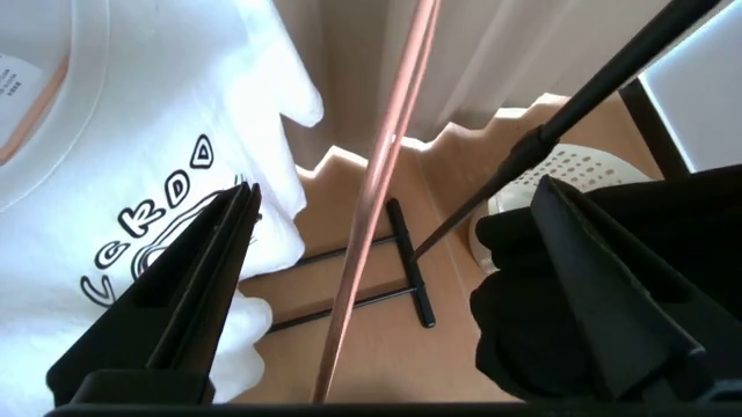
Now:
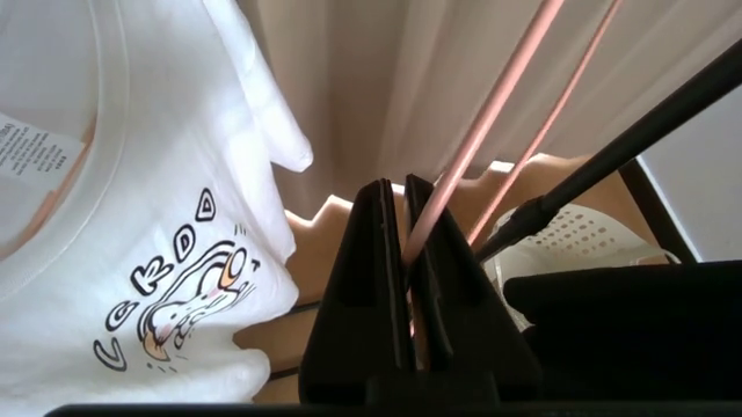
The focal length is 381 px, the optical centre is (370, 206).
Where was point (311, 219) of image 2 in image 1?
[312, 170]
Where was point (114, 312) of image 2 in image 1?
[103, 251]
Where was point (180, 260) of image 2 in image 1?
[173, 205]
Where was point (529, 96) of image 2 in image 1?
[534, 31]
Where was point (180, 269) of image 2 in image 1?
[173, 214]
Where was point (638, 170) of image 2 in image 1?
[650, 110]
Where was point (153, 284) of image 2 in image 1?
[144, 227]
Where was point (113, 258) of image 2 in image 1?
[96, 198]
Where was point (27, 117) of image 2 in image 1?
out of view
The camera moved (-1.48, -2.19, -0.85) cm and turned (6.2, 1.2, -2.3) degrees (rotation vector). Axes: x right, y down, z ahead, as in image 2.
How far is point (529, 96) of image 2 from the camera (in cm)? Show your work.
In image 1: (534, 31)
Lens distortion: small
Without the rotation = (534, 31) rotated by (-6.2, -1.2, 2.3) degrees = (524, 86)
Parallax in y = 86 - 96 = -10 px
Pixels from centre = 86 - 206 = -120 px
Depth = (focal length · move down - pixels from centre · move ahead) / parallax = (381 · (-2.19) - (-120) · (-0.85)) / (-10) = (-834.39 - 102) / (-10) = -936.39 / (-10) = 93.6 cm
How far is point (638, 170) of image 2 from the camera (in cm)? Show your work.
In image 1: (650, 110)
Lens distortion: small
Without the rotation = (650, 110) rotated by (-6.2, -1.2, 2.3) degrees = (635, 165)
Parallax in y = 165 - 170 = -5 px, too small to triangulate
Depth by eye ≈ 138.7 cm
